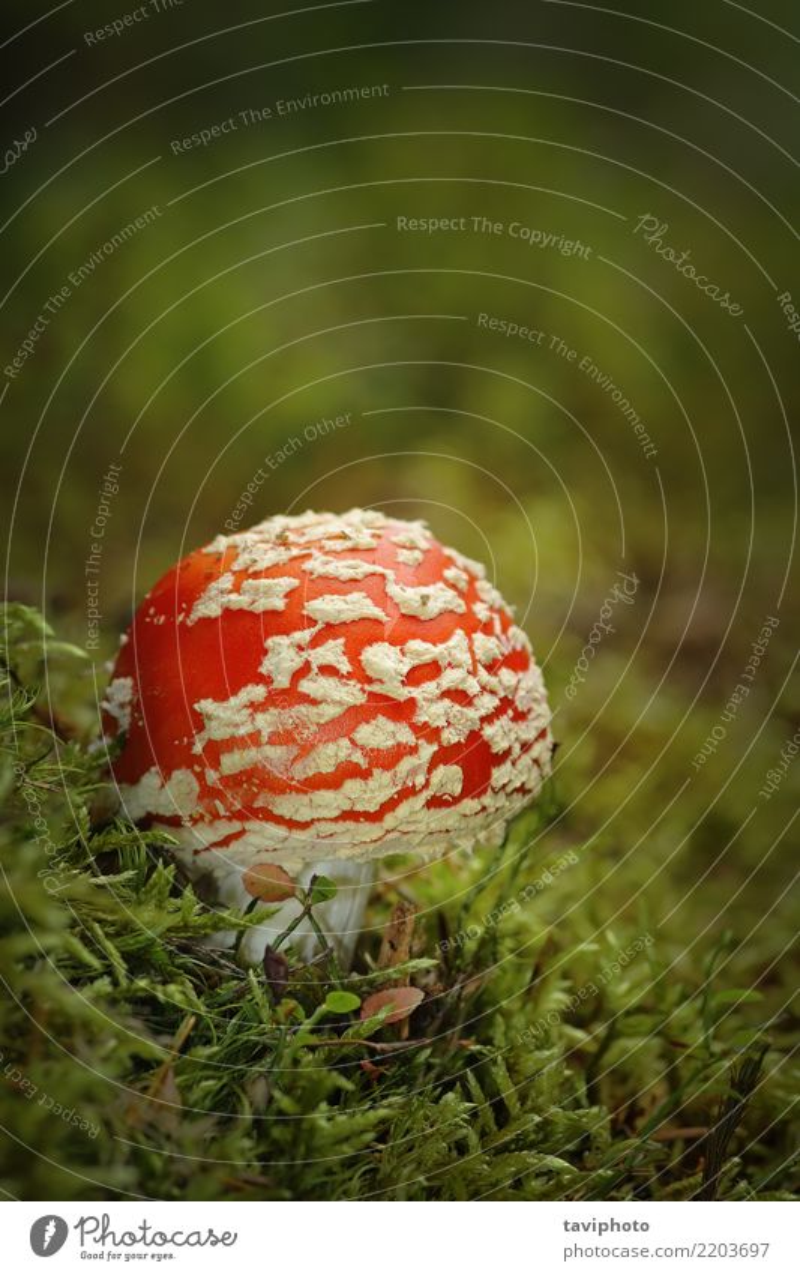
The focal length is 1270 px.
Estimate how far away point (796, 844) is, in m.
0.318
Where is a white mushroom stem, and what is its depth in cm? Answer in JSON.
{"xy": [284, 913], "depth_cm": 22.4}
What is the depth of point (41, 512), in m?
0.327
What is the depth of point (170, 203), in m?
0.317
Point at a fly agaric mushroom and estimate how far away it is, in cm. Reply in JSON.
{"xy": [323, 711], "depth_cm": 19.9}
